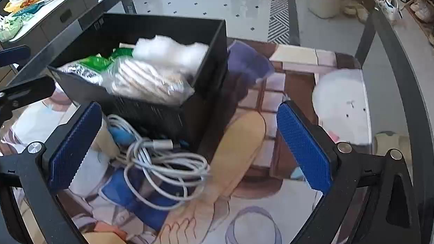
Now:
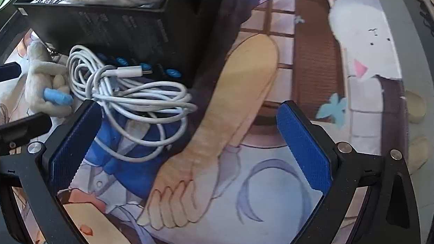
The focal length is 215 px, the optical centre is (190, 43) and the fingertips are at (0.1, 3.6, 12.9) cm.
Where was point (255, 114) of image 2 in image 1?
[243, 173]
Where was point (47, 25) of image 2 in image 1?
[82, 95]
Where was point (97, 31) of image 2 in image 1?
[128, 110]
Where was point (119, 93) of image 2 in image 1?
[153, 159]
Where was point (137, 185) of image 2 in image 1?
[153, 220]
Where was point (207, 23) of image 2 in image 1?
[211, 103]
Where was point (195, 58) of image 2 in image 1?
[200, 132]
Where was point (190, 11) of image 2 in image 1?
[200, 99]
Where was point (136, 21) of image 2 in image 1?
[161, 112]
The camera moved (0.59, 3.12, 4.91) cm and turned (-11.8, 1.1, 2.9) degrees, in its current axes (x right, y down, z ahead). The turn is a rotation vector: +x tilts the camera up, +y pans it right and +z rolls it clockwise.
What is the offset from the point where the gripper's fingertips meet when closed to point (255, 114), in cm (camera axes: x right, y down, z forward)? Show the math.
Same point in image 1: (243, 173)
Lens distortion: too large to triangulate
Depth by eye ≈ 13.1 cm
Right of the camera ≈ 4.3 cm
Down from the camera ≈ 4.7 cm
From the fingertips = (right, down, depth) - fingertips = (4.3, 4.7, 13.1) - (0.1, 3.6, 12.9) = (4.2, 1.1, 0.2) cm
If I closed now, would that point be between the fingertips? maybe
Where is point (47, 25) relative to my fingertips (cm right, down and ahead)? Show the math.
Same point in image 1: (82, 95)
Lens distortion: too large to triangulate
Depth by eye ≈ 15.7 cm
Right of the camera ≈ -12.5 cm
Down from the camera ≈ -1.5 cm
From the fingertips = (right, down, depth) - fingertips = (-12.5, -1.5, 15.7) - (0.1, 3.6, 12.9) = (-12.6, -5.1, 2.8) cm
If I closed now, would that point be between the fingertips? no
